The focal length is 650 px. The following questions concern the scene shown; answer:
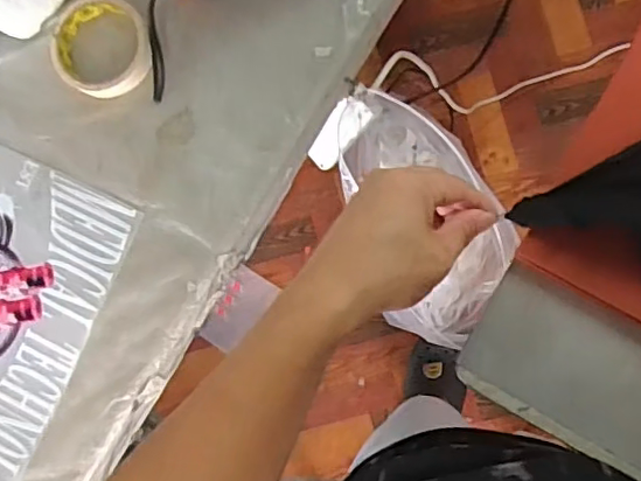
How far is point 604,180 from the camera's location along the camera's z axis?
0.389m

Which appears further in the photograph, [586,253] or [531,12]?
[531,12]

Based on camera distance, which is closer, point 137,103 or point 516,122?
point 137,103

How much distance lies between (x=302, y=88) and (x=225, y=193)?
11.8 cm

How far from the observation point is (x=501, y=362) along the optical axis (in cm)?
42.1

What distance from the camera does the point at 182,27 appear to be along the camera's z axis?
0.640 m

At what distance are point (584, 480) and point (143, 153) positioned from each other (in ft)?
1.566

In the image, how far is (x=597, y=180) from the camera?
1.280 feet

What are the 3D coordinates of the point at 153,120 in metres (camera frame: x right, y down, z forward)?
(-0.153, -0.111, 0.640)

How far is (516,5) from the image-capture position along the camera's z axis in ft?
4.420

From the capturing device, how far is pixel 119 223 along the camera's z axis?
0.636 m

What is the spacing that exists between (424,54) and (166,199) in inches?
35.78

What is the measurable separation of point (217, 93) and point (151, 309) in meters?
0.209

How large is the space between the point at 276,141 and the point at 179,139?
96 mm

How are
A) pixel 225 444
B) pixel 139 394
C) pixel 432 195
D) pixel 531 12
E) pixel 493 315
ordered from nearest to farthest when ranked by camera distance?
pixel 225 444, pixel 432 195, pixel 493 315, pixel 139 394, pixel 531 12

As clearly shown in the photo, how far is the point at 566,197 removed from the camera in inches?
15.70

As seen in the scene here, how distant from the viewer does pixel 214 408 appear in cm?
34.1

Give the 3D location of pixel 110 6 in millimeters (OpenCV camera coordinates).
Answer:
(-194, -220, 653)

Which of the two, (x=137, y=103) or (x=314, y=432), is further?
(x=314, y=432)

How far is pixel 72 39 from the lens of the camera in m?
0.664

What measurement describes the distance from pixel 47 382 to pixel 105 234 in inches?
5.80

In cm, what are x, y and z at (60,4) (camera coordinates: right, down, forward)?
(-24.6, -22.7, 67.3)

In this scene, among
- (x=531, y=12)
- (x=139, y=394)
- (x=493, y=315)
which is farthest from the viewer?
(x=531, y=12)
